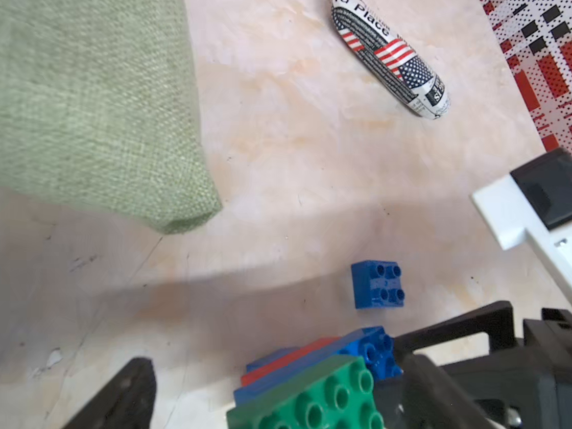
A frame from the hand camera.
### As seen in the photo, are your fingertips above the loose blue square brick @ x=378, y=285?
No.

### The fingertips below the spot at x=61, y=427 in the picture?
No.

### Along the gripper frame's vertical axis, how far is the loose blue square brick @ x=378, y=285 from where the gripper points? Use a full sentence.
For the arm to point straight at the loose blue square brick @ x=378, y=285, its up/down shift in the gripper's frame is 0.092 m down.

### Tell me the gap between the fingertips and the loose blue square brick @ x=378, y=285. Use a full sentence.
The straight-line distance between the gripper tips and the loose blue square brick @ x=378, y=285 is 0.177 m.

